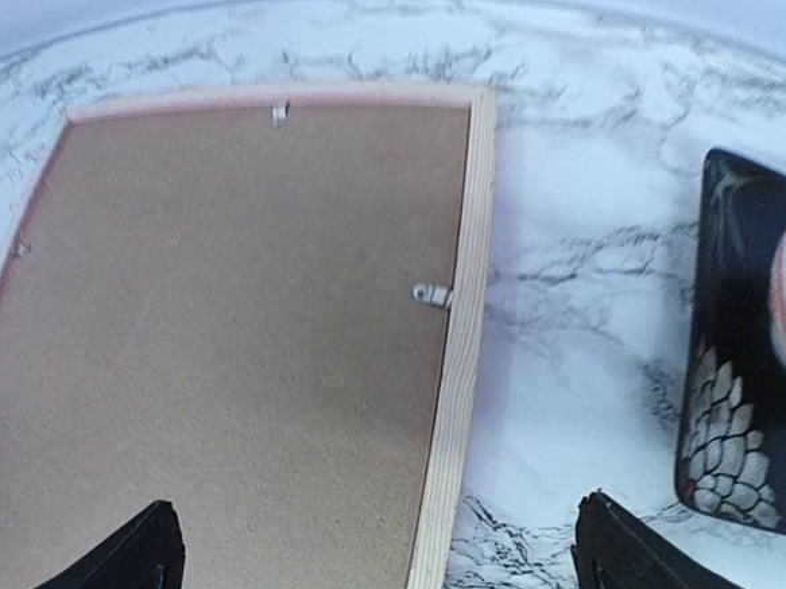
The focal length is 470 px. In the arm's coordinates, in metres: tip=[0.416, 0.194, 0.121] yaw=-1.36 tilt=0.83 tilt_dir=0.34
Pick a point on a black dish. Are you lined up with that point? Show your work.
Black dish: at (751, 382)
Going straight down, the gripper lands at: (410, 502)
Offset right in the image ~ 0.173 m
Offset up in the image ~ 0.037 m
Image right, in the arm's axes = (cos(yaw), sin(yaw)) = (cos(-1.36), sin(-1.36)) = (0.209, -0.978)
Image up, in the arm's axes = (-sin(yaw), cos(yaw)) = (0.978, 0.209)
Move = offset right * image right + offset up * image up = 0.173 * (0.209, -0.978) + 0.037 * (0.978, 0.209) = (0.072, -0.161) m
Target = tip + move = (0.416, 0.194) + (0.072, -0.161) = (0.488, 0.033) m
Distance to move = sqrt(0.072**2 + (-0.161)**2) = 0.176 m
Lined up (within 0.02 m)? 0.176 >= 0.02, so no
